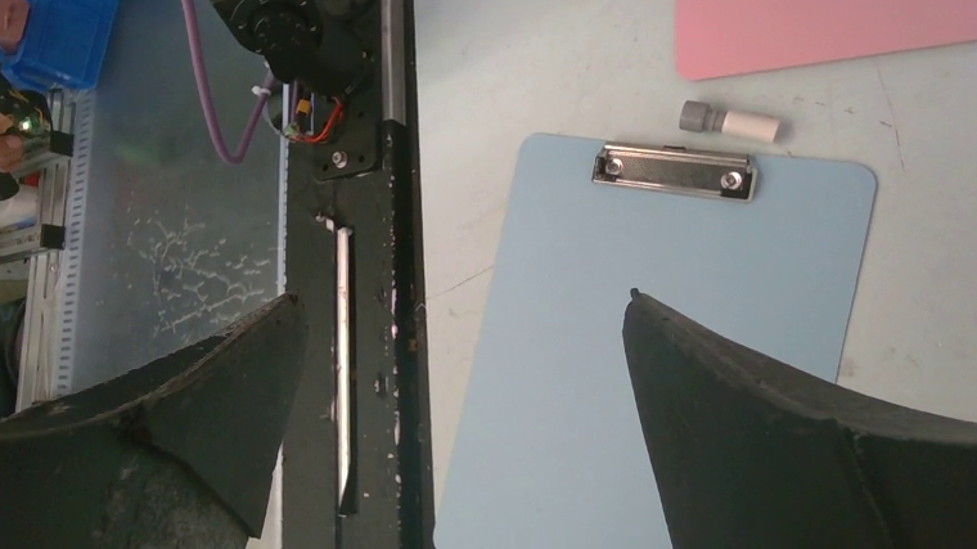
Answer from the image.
From the wrist camera's view, which side of the metal clip faces toward the gripper: left or right?
Left
Suppose a toy car drives from the blue clipboard @ 751,265 straight to the photo's left side. Does it have to cross the middle of the photo?
Yes
Would an arrow drawn from the gripper pointing away from the metal clip aim to the right or left?
Left
